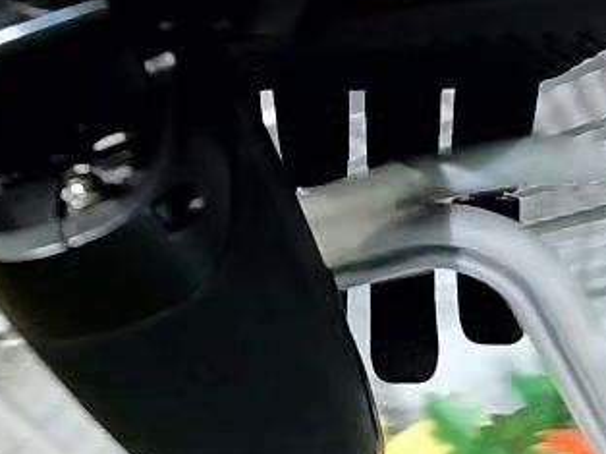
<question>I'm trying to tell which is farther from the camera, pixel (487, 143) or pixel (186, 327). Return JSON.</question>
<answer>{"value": "pixel (487, 143)"}</answer>
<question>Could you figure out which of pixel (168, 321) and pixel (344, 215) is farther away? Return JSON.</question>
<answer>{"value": "pixel (344, 215)"}</answer>
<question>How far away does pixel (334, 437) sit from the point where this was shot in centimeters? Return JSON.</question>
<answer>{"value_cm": 6.6}</answer>
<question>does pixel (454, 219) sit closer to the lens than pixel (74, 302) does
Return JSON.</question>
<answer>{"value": false}</answer>
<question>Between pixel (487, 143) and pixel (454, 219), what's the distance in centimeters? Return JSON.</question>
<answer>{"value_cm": 1.8}</answer>
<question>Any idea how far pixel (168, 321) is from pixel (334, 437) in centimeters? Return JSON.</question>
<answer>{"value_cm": 2.6}</answer>
